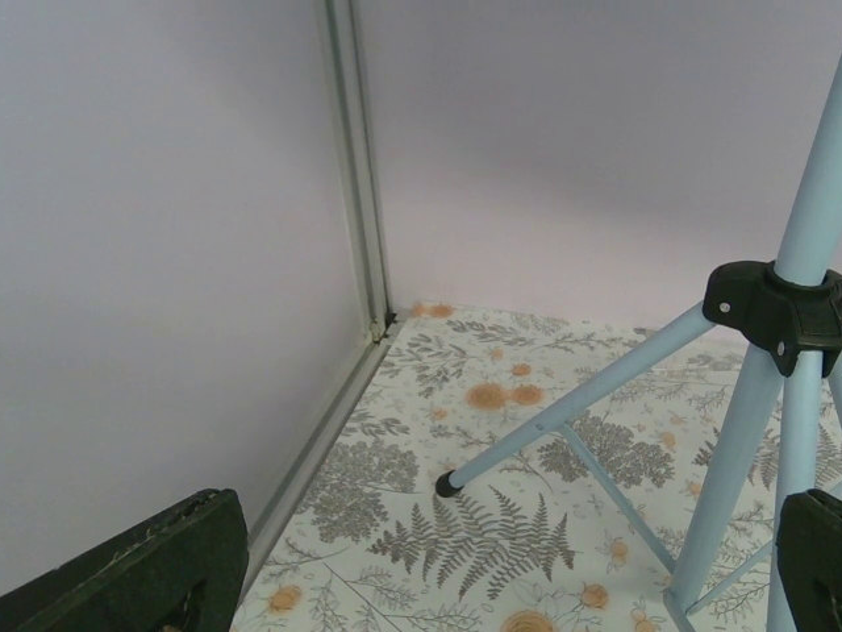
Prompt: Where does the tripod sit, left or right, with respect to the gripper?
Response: Right.

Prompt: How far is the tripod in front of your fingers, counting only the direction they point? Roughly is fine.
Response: ~13 cm.

